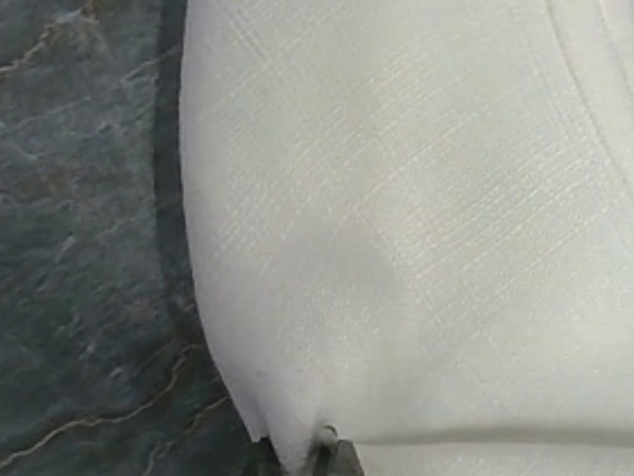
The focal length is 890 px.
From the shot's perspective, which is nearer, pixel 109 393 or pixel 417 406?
pixel 109 393

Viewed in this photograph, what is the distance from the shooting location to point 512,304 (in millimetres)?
170

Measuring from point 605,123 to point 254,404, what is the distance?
82 millimetres

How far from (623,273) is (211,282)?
0.276 feet

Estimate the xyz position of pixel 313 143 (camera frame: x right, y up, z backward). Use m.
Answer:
(-0.001, 0.015, -0.148)

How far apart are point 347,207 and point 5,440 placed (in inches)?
2.69

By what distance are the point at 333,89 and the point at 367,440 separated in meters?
0.06

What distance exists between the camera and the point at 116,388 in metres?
0.14

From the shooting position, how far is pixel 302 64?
0.14 meters

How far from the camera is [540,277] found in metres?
0.17

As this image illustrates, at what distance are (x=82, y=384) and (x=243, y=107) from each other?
2.02 inches

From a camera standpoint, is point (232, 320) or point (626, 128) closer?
point (232, 320)

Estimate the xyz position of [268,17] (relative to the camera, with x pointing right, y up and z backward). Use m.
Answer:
(-0.007, 0.033, -0.139)

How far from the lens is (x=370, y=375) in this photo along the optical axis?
161 mm

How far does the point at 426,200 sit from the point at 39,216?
6.6cm

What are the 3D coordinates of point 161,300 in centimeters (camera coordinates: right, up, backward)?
(-2.5, -1.0, -14.5)

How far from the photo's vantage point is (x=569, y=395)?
17.9 cm

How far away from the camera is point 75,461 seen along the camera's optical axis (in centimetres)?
14.6

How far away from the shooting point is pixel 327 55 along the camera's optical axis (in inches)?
5.72

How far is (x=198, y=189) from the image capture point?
14.0cm

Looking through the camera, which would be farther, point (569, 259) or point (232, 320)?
point (569, 259)
